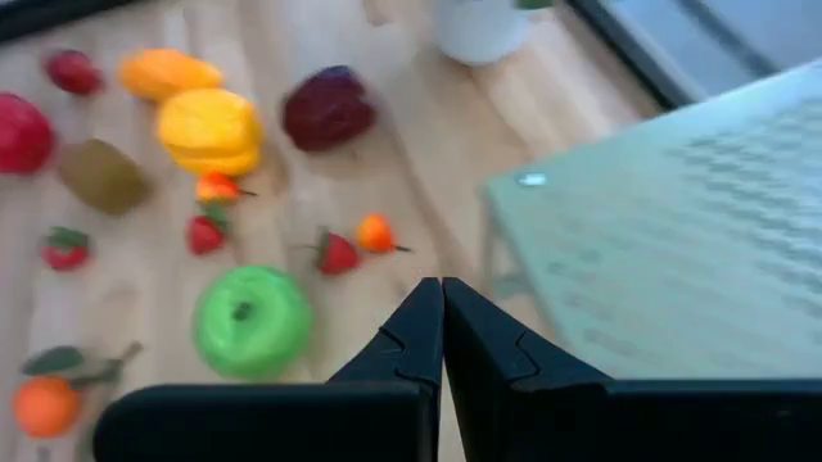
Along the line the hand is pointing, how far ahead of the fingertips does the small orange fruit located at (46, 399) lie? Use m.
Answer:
about 0.130 m
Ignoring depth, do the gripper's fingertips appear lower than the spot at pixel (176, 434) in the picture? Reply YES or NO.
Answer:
NO
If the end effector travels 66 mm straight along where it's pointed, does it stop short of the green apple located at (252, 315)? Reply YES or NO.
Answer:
YES
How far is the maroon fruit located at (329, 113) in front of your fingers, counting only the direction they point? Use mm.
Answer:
about 270 mm
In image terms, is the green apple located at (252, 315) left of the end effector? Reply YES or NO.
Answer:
YES
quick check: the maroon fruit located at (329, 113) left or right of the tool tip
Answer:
left
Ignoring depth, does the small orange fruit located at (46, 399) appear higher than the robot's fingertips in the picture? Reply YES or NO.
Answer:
NO
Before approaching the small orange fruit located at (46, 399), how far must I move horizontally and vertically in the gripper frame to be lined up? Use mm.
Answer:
left by 260 mm / down by 155 mm
